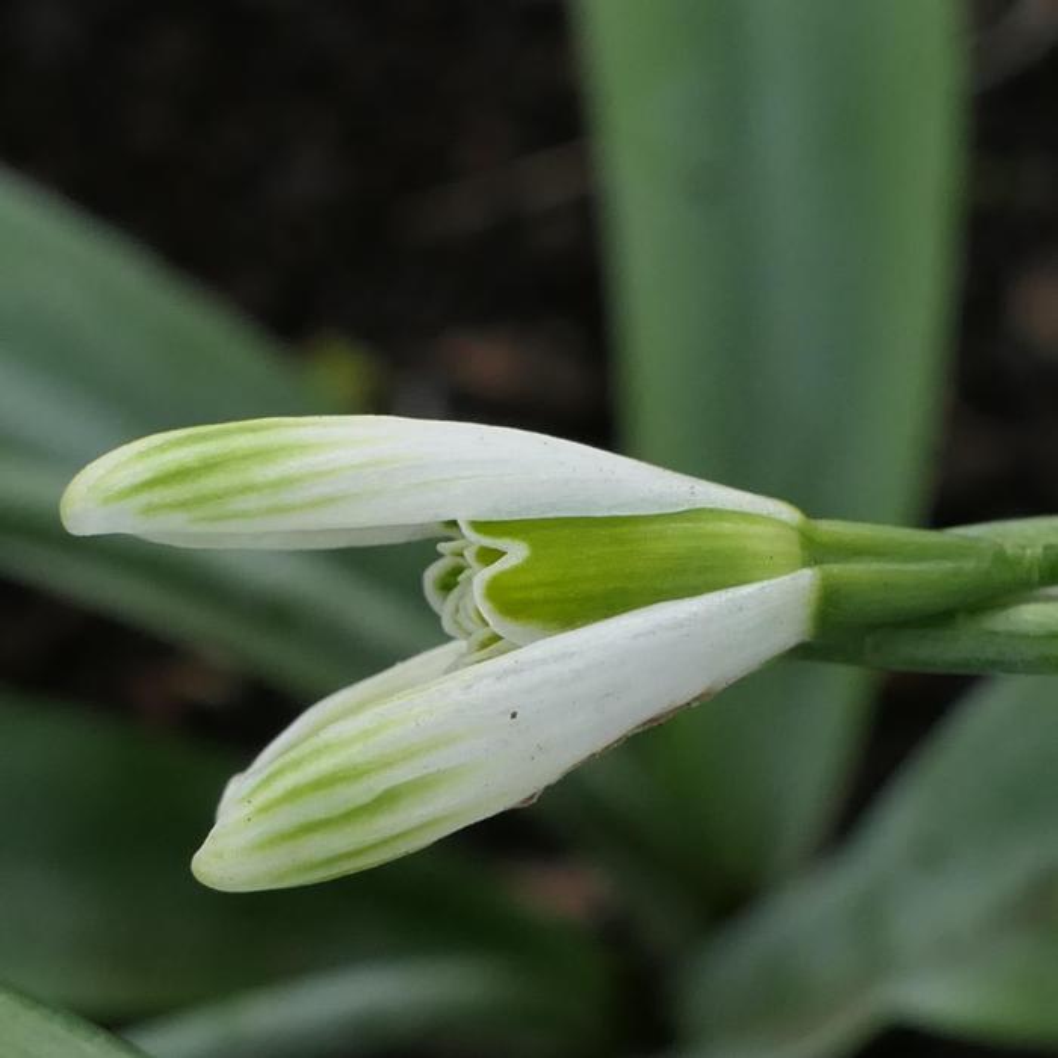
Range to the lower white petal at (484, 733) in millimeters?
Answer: Approximately 75 millimeters
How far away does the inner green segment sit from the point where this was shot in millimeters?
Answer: Approximately 79 millimeters
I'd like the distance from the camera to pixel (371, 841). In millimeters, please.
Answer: Approximately 75 millimeters
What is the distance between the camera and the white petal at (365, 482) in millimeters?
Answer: Approximately 77 millimeters
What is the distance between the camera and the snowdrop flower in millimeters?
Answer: Approximately 79 millimeters
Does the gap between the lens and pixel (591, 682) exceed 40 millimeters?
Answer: Yes
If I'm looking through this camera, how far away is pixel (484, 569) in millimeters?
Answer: Approximately 79 millimeters
